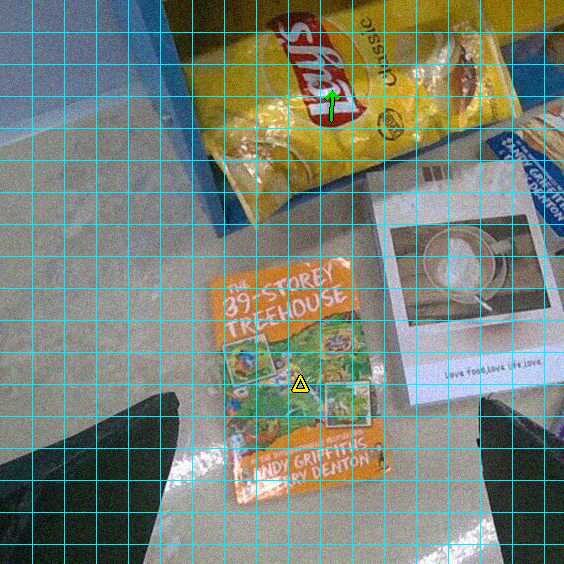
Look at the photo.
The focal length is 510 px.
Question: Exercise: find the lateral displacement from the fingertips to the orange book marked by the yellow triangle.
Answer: 3.7 cm to the left

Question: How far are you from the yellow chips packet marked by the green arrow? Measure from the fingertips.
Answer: 28.7 cm

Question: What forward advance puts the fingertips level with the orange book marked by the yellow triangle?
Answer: 17.1 cm

